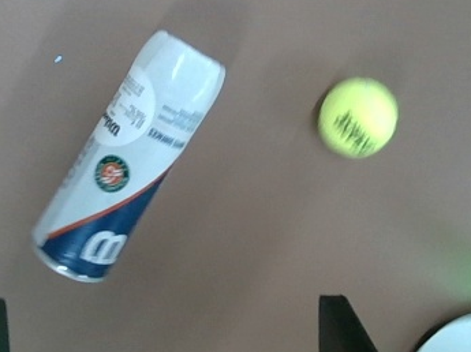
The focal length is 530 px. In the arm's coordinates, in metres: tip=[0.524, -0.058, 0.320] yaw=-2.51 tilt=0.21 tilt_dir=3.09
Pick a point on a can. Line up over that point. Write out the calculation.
Can: pixel (163, 100)
Going straight down, the gripper lands at: (126, 108)
Gap right in the picture ≈ 0.028 m
Gap up in the picture ≈ 0.007 m
Picture right, in the arm's axes = (cos(yaw), sin(yaw)) = (cos(-2.51), sin(-2.51)) = (-0.807, -0.590)
Picture up, in the arm's axes = (-sin(yaw), cos(yaw)) = (0.590, -0.807)
Move = gap right × picture right + gap up × picture up = 0.028 × (-0.807, -0.590) + 0.007 × (0.590, -0.807) = (-0.018, -0.022) m
Goal = tip + move = (0.524, -0.058) + (-0.018, -0.022) = (0.506, -0.080) m
Length of the move = √((-0.018)² + (-0.022)²) = 0.028 m
Lined up to begin with (within 0.02 m)? 0.028 ≥ 0.02, so no
